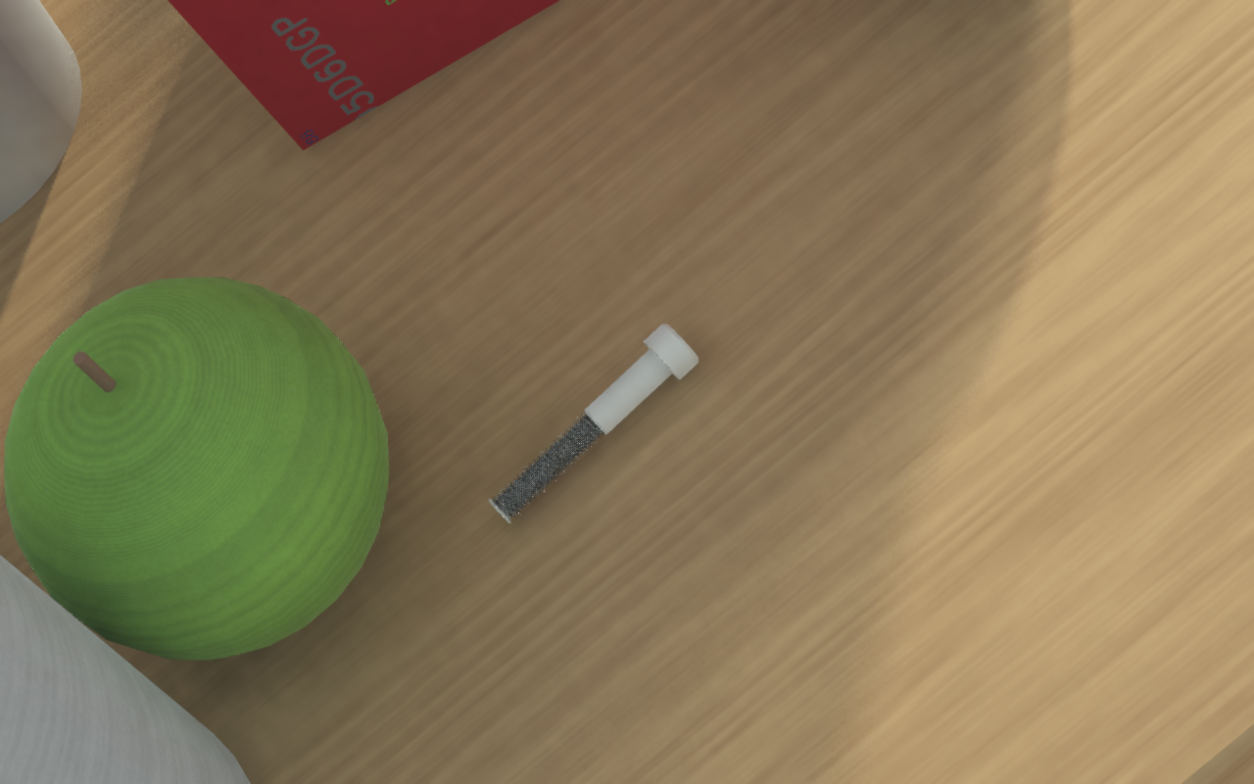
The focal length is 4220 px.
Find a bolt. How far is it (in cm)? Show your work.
Position in the image: (602, 416)
Opposite edges: (499, 511), (683, 340)
Size in the image = √((683 − 499)² + (511 − 340)²) = 251 px
Real size ≈ 4.4 cm
Distance from the camera = focal length × real size / size in the image = 4220 × 4.4 / 251 = 74.0 cm
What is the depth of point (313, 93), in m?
0.79
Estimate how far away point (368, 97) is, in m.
0.80
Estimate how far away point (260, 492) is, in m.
0.71
